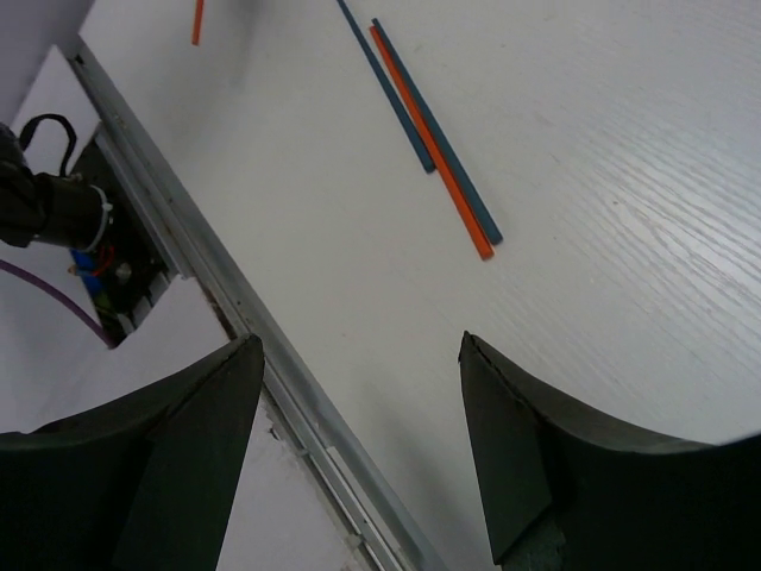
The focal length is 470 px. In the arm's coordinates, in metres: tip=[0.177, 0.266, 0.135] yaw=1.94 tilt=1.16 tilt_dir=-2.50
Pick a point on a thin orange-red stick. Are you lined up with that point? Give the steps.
Thin orange-red stick: pixel (482, 244)
Where the gripper would land if lowered vertically: (482, 361)
Offset right in the picture ~ 0.003 m
Offset up in the picture ~ 0.064 m
Picture right, in the arm's axes = (cos(yaw), sin(yaw)) = (cos(1.94), sin(1.94)) = (-0.361, 0.933)
Picture up, in the arm's axes = (-sin(yaw), cos(yaw)) = (-0.933, -0.361)
Move = offset right * picture right + offset up * picture up = 0.003 * (-0.361, 0.933) + 0.064 * (-0.933, -0.361) = (-0.061, -0.020) m
Target = tip + move = (0.177, 0.266) + (-0.061, -0.020) = (0.116, 0.246) m
Length of the move = sqrt((-0.061)**2 + (-0.020)**2) = 0.064 m
Lined up (within 0.02 m)? 0.064 >= 0.02, so no
